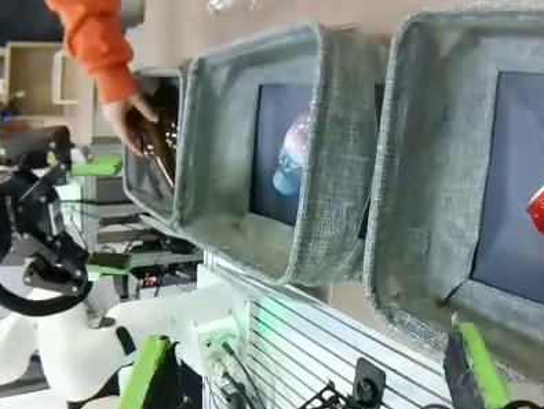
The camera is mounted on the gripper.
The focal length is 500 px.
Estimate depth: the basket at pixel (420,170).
36.8cm
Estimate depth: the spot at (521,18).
25.5cm
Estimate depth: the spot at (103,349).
82.4cm
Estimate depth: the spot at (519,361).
28.6cm
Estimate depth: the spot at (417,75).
33.5cm
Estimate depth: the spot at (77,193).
211.0cm
